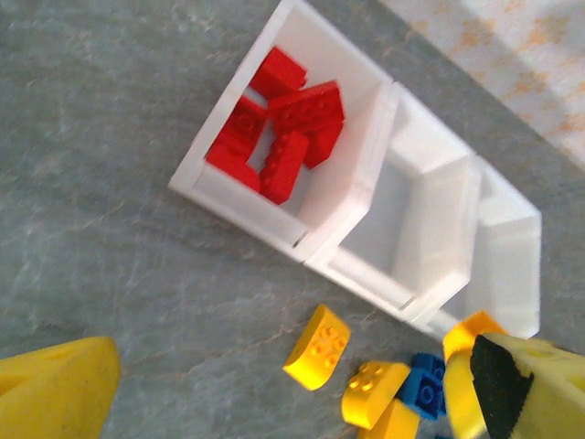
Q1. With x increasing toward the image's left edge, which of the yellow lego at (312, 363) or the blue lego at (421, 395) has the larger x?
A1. the yellow lego

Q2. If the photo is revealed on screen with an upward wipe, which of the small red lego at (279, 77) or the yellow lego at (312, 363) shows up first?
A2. the yellow lego

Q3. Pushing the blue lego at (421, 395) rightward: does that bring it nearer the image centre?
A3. no

